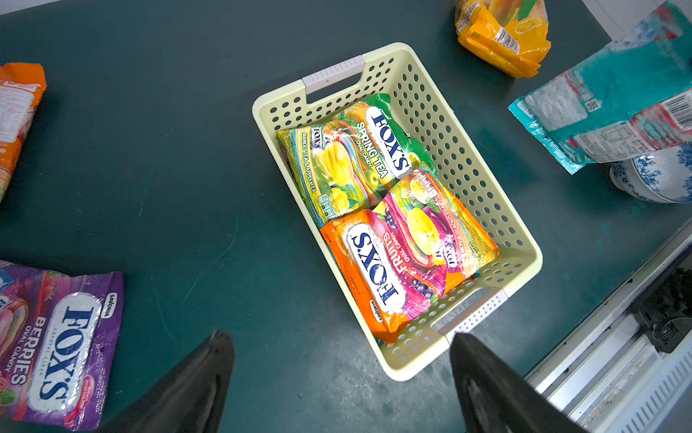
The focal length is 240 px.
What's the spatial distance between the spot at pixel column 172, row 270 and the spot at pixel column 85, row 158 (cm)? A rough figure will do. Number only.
17

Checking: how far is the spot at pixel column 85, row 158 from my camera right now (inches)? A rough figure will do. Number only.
11

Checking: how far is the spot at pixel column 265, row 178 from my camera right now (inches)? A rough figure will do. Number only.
12

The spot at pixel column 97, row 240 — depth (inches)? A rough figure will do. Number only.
11

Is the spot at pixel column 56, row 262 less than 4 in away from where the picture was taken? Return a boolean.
False

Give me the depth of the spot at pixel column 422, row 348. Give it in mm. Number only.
227

